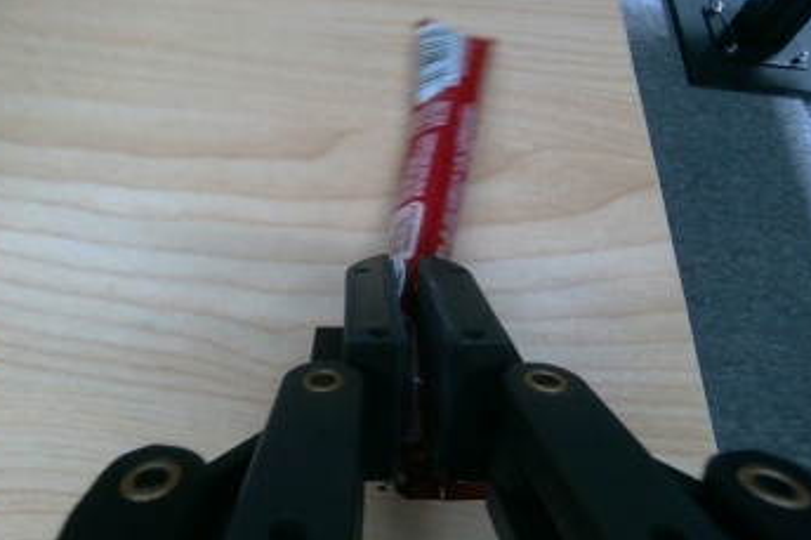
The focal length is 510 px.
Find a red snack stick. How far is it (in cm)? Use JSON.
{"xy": [451, 50], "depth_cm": 16.2}
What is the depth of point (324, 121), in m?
0.155
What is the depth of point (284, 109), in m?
0.157
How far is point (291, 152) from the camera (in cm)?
14.9
